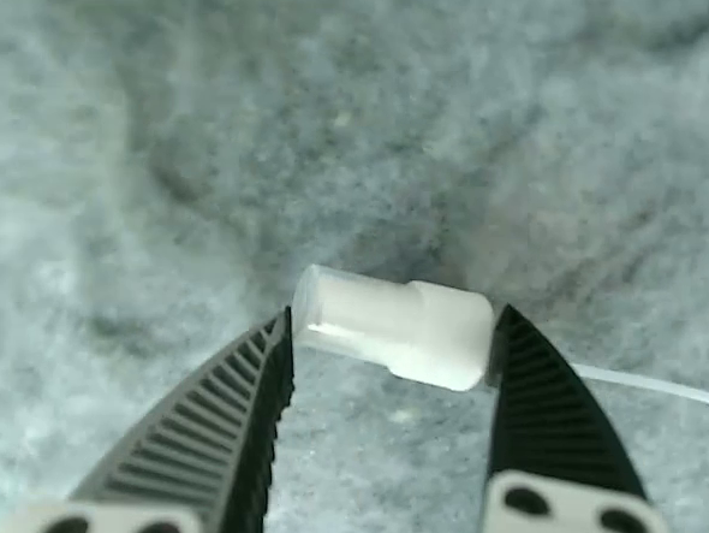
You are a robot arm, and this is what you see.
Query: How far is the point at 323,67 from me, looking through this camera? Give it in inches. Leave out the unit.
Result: 4.3
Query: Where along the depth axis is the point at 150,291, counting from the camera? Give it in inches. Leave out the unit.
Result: 5.1
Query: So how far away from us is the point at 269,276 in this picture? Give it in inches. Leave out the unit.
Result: 5.1
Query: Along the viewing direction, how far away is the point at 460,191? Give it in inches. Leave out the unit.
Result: 4.7
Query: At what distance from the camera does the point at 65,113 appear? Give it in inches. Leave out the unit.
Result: 4.4
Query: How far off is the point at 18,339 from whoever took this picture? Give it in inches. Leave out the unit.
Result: 5.3
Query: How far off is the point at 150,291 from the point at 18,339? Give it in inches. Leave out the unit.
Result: 1.5
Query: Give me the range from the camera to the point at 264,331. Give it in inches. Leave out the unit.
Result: 4.7
